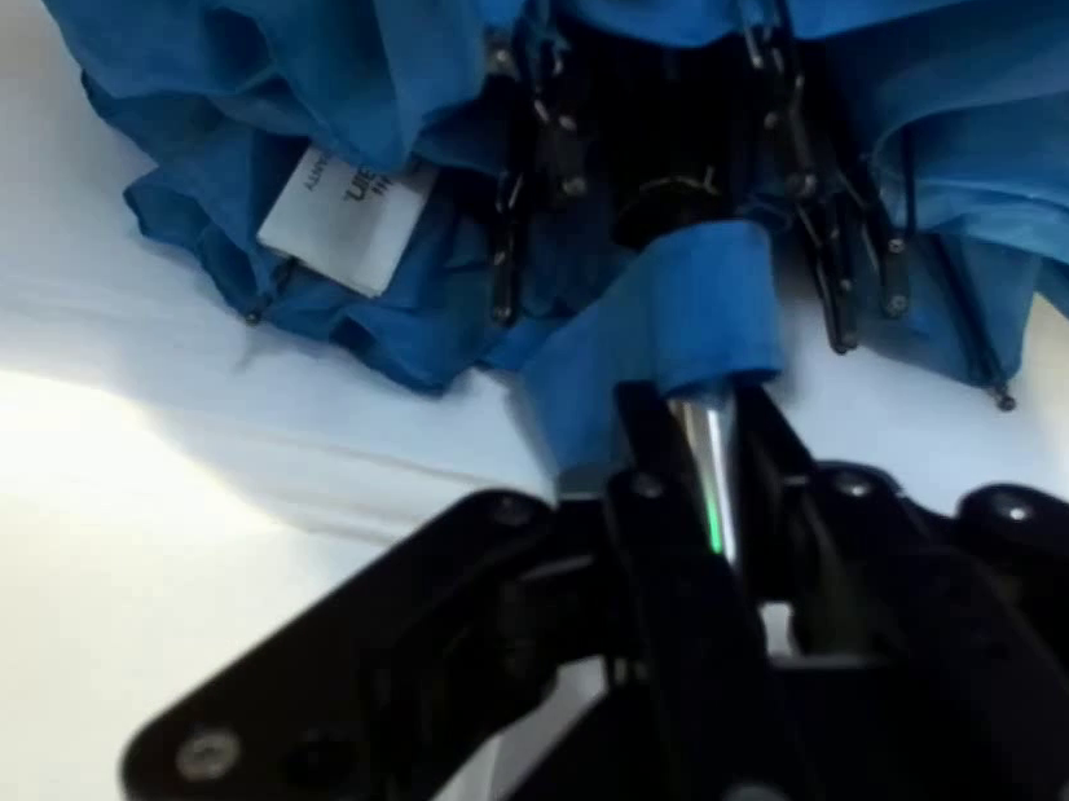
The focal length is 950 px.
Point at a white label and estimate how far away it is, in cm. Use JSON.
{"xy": [339, 223], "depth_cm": 19.0}
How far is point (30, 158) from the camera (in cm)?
24.7
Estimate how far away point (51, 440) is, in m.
0.194
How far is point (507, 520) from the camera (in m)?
0.117
